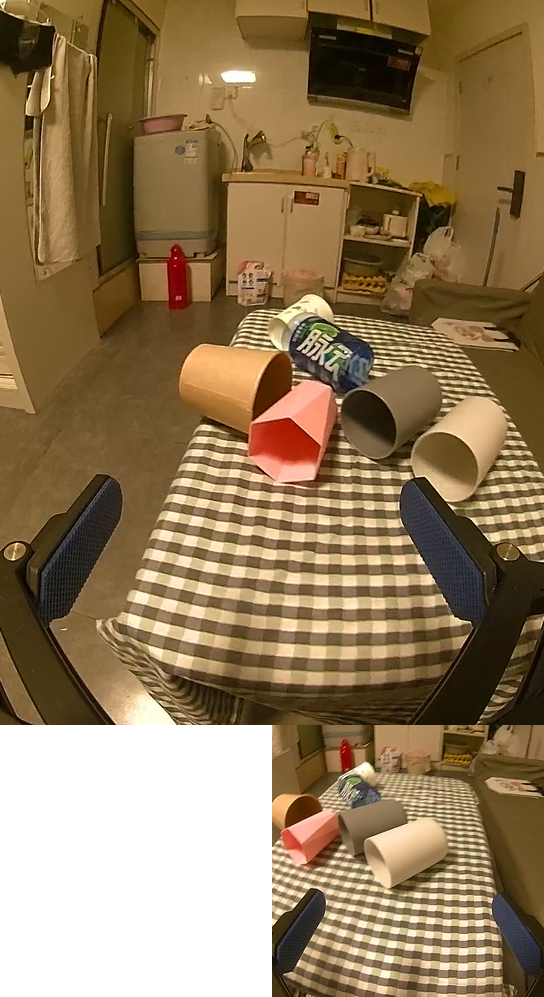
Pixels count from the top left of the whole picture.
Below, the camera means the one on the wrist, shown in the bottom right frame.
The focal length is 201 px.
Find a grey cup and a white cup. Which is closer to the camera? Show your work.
Grey cup: at (372, 823), depth: about 29.2 cm
White cup: at (406, 851), depth: about 24.3 cm
Comparison: 24.3 < 29.2
Closer: white cup
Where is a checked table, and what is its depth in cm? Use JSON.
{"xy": [377, 939], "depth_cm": 20.3}
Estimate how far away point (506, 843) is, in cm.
68.3
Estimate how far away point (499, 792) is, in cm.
98.5
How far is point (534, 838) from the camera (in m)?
0.685
